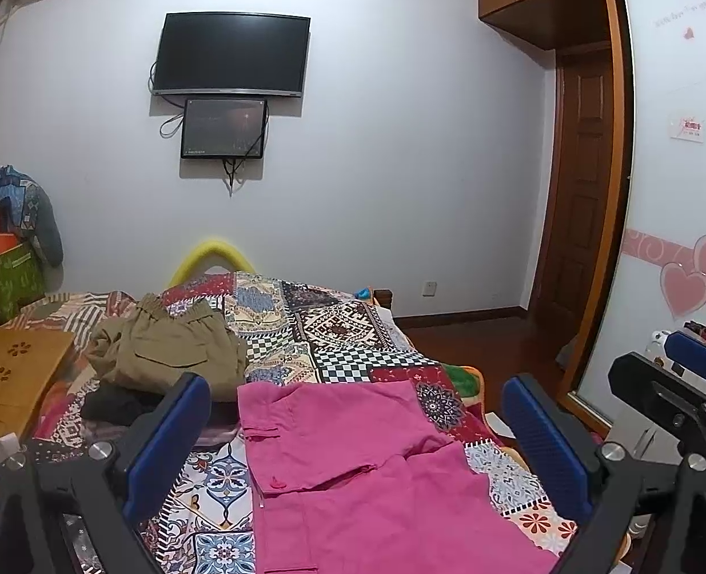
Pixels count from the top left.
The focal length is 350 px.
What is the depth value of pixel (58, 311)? roughly 87 centimeters
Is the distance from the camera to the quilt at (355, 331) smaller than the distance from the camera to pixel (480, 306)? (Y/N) Y
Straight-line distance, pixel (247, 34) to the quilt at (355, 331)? roughly 146 centimeters
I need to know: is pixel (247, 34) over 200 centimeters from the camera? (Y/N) N
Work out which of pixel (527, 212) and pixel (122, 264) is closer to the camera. pixel (122, 264)
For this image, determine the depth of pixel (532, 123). roughly 203 centimeters
